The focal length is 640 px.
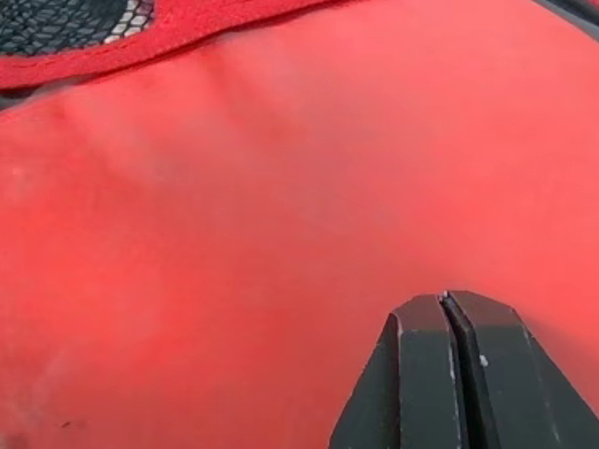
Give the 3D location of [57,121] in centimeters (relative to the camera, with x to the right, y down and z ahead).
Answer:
(-4.9, -2.1, 13.8)

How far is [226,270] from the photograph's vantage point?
11.4cm

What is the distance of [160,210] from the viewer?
122mm

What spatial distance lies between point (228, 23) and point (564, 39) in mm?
75

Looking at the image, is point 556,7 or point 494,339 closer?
point 494,339

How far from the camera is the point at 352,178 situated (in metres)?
0.12

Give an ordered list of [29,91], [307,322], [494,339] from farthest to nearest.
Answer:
[29,91], [307,322], [494,339]

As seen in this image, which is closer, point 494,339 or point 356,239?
point 494,339

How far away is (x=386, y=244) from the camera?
0.11 m

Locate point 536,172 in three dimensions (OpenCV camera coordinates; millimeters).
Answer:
(46, -10, 121)

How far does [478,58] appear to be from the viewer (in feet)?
0.46

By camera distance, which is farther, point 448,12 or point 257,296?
point 448,12

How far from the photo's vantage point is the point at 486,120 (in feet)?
0.42

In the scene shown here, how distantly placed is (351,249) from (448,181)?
0.080 feet

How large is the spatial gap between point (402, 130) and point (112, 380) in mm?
72

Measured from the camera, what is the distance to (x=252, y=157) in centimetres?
12.7

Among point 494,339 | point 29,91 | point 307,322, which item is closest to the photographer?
point 494,339

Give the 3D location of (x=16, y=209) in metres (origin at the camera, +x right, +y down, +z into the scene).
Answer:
(-0.053, -0.003, 0.128)

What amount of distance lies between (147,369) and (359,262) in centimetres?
3.9

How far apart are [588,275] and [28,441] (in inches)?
3.82

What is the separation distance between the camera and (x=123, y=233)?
0.396 ft

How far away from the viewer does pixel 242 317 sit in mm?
108
